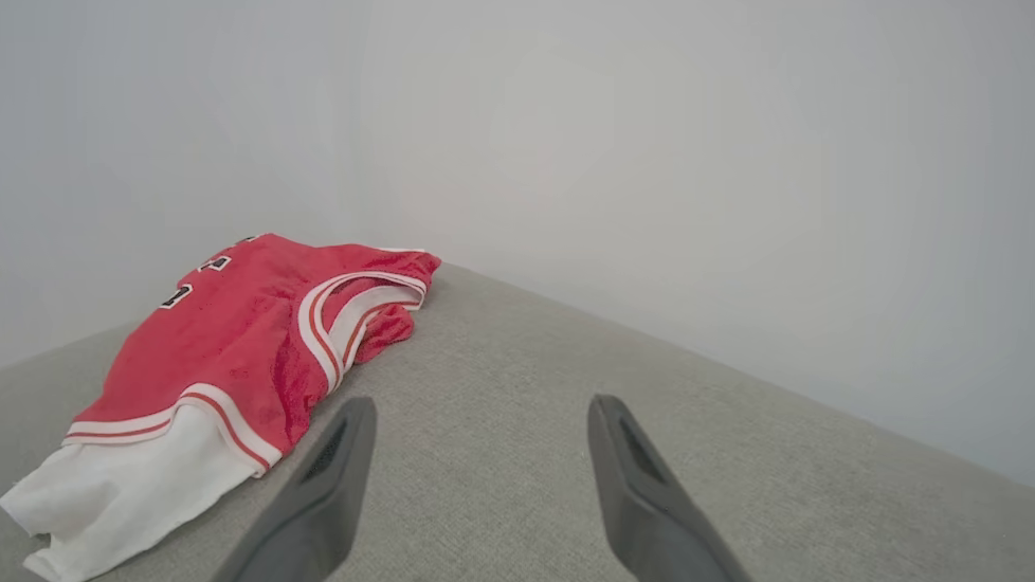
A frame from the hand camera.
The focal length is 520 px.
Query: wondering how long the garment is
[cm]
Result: approximately 29.3 cm
